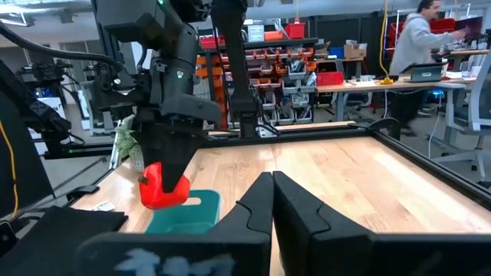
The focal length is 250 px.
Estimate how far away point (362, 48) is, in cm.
363.2
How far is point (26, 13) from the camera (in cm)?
444.7
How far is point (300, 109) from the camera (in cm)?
232.6
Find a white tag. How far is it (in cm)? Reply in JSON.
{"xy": [104, 206], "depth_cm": 46.3}
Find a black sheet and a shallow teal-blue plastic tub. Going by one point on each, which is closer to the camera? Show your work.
Black sheet: at (40, 257), depth ≈ 32.9 cm
Shallow teal-blue plastic tub: at (182, 218), depth ≈ 38.1 cm
Comparison: 32.9 < 38.1
Answer: black sheet
